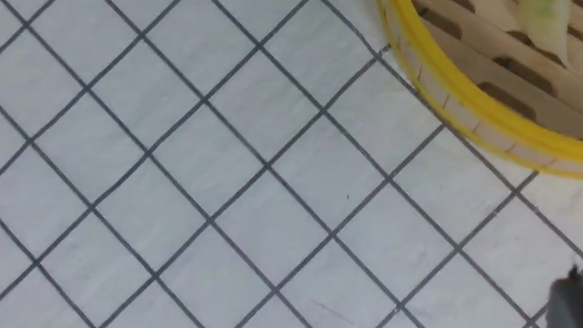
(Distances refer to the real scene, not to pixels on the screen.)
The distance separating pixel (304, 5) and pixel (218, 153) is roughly 88 mm.
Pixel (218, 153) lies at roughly 376 mm from the camera.
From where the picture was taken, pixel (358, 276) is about 361 mm away.
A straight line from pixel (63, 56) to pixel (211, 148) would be 94 mm long.
